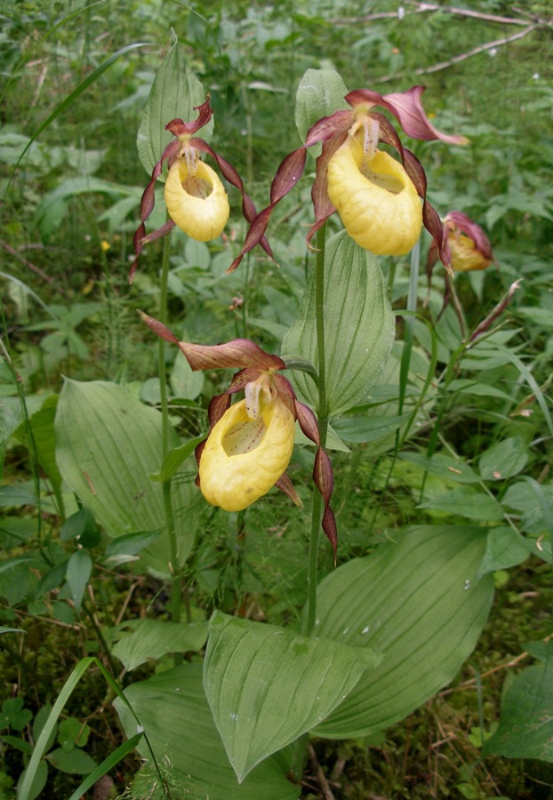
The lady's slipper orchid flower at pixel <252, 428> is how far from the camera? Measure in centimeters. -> 26.7cm
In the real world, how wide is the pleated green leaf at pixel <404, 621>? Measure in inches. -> 2.3in
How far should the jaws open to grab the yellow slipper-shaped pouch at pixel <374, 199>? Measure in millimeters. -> 23mm
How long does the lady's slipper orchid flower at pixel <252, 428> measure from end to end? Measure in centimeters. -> 9.4cm
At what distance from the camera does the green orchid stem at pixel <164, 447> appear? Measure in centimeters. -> 32.8cm
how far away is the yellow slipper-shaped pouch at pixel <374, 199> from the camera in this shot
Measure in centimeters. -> 23.2cm
